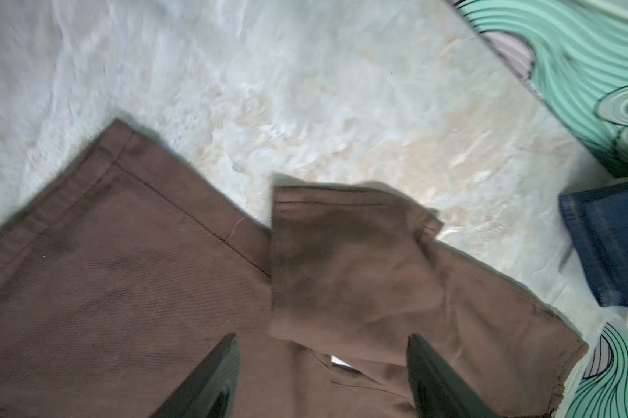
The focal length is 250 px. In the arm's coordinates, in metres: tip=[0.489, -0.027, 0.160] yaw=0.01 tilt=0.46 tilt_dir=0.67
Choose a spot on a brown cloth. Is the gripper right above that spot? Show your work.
Brown cloth: at (125, 271)
Spot straight below the gripper: (261, 231)
Gap right in the picture ≈ -0.107 m
Gap up in the picture ≈ -0.018 m
Picture right, in the arm's axes = (cos(yaw), sin(yaw)) = (cos(0.01), sin(0.01)) = (1.000, 0.010)
Picture up, in the arm's axes = (-sin(yaw), cos(yaw)) = (-0.010, 1.000)
Move = gap right · picture right + gap up · picture up = -0.107 · (1.000, 0.010) + (-0.018) · (-0.010, 1.000) = (-0.107, -0.019) m
New position = tip + move = (0.489, -0.027) + (-0.107, -0.019) = (0.382, -0.046) m
Distance to move = √((-0.107)² + (-0.019)²) = 0.109 m
Lined up (within 0.02 m)? 0.109 ≥ 0.02, so no
